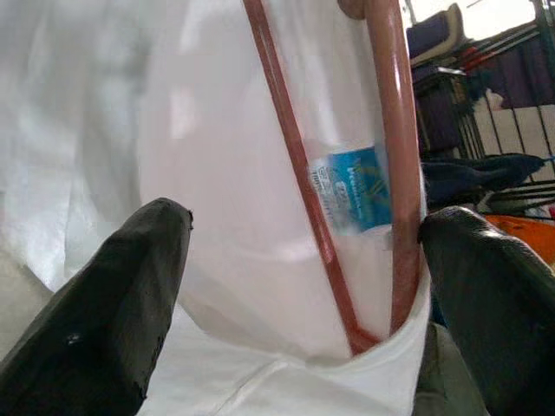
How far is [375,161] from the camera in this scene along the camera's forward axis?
104 millimetres

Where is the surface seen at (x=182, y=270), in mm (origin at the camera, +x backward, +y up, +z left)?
(-96, -18, 26)

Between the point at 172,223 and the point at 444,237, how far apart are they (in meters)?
0.068

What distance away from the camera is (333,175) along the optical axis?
0.413ft

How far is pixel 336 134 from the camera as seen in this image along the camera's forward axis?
118 millimetres

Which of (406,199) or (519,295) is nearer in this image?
(519,295)

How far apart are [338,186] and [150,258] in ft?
0.241

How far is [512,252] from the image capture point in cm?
7.0

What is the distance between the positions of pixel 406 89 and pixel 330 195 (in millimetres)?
50

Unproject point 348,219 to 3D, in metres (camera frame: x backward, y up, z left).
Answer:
(-0.126, -0.006, -0.025)

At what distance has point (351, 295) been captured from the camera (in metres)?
0.138

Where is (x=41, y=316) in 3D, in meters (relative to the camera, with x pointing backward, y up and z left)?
(-0.060, -0.019, 0.040)

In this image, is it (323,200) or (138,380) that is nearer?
(138,380)

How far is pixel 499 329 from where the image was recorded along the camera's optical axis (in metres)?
0.067

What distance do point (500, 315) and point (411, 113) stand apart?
0.181 ft

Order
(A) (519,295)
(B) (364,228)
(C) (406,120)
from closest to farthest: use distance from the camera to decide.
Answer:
1. (A) (519,295)
2. (C) (406,120)
3. (B) (364,228)

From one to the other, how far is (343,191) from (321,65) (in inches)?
1.73

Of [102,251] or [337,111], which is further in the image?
[337,111]

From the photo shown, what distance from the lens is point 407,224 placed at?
101 millimetres

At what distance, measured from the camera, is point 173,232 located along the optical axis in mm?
85

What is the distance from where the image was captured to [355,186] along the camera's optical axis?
114mm

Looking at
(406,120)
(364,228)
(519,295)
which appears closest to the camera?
(519,295)

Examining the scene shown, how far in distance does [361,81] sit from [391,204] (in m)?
0.036
